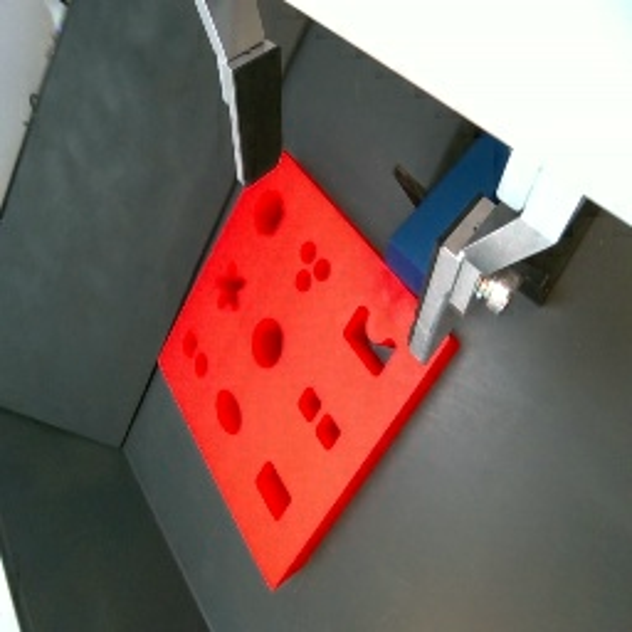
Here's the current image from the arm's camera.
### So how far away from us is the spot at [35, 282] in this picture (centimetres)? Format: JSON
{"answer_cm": 45.8}

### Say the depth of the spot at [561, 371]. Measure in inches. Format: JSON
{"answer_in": 11.4}

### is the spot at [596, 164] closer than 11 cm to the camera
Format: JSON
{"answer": true}

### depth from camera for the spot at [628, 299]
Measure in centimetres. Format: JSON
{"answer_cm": 27.3}

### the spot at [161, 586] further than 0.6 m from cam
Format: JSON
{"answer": false}

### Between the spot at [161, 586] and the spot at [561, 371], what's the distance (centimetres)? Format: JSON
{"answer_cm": 44.3}

